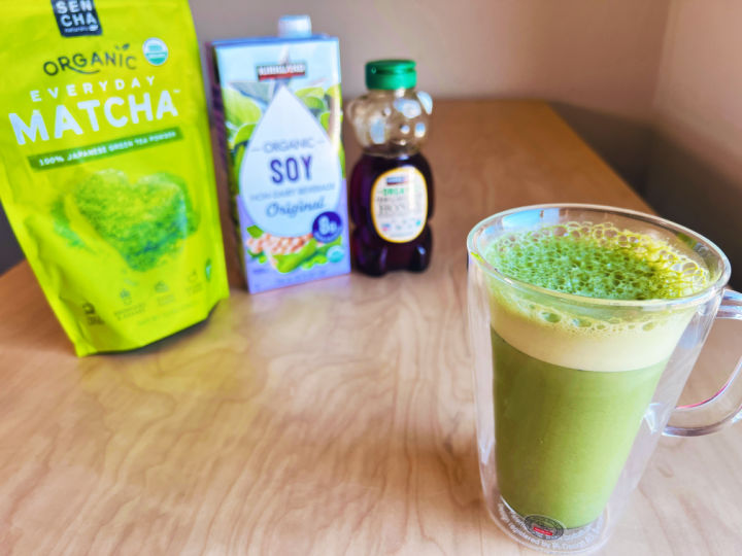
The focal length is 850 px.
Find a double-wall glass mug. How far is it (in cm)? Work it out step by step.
Position in the image: (584, 362)
Edge pixels: (544, 548), (618, 211)
Apparent size = √((618 - 544)² + (548 - 211)²) = 345 px
Physical size ≈ 16.8 cm
Depth = focal length × physical size / apparent size = 850 × 16.8 / 345 = 41.4 cm
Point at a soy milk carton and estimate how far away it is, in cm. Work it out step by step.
Position in the image: (284, 152)
Edge pixels: (280, 21), (297, 282)
Apparent size = √((297 - 280)² + (282 - 21)²) = 262 px
Physical size ≈ 18.9 cm
Depth = focal length × physical size / apparent size = 850 × 18.9 / 262 = 61.3 cm
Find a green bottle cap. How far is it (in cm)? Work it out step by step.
Position in the image: (391, 74)
Edge pixels: (366, 74), (416, 73)
Apparent size = √((416 - 366)² + (74 - 73)²) = 50 px
Physical size ≈ 3.6 cm
Depth = focal length × physical size / apparent size = 850 × 3.6 / 50 = 61.2 cm
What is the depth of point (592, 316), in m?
0.374
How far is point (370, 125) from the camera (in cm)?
68.6
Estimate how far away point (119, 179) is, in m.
0.540
